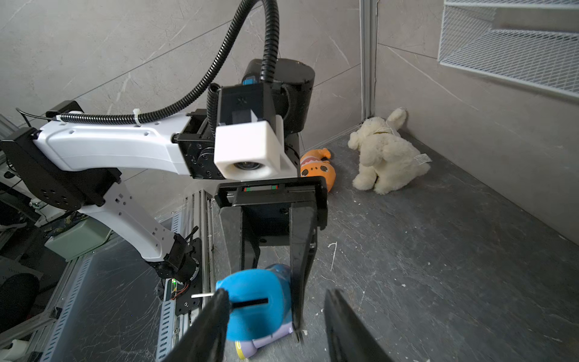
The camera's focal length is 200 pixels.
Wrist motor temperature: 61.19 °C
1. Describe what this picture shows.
A white and black robot arm has its gripper at a blue object above a dark grey surface, with soft toys near a grey wall behind it.
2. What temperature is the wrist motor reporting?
The wrist motor is reporting 61.19 °C.
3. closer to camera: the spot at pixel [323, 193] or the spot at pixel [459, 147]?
The spot at pixel [323, 193]
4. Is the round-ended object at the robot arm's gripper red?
No, it is blue.
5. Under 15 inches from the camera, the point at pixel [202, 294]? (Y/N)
N
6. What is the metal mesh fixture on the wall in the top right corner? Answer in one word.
Shelf
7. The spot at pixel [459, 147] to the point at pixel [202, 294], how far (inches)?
29.1 inches
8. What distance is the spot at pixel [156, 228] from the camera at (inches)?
17.2 inches
